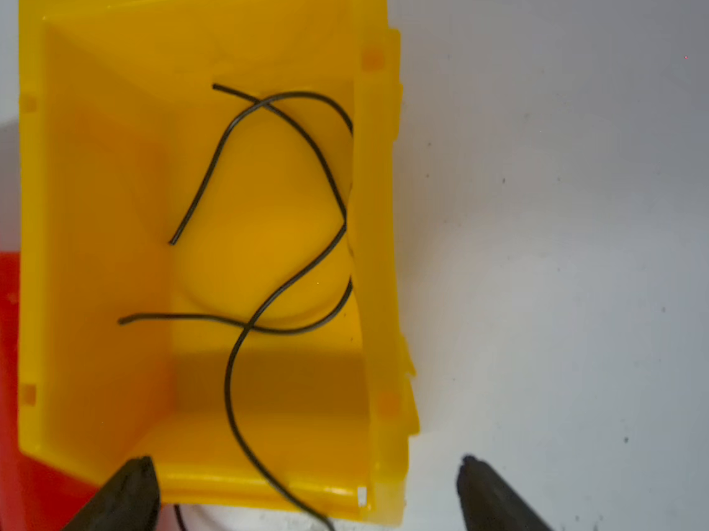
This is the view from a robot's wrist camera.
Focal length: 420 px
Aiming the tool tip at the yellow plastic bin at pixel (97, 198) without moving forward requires 77 mm left and 32 mm up.
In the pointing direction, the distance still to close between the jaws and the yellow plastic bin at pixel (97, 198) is 85 mm.
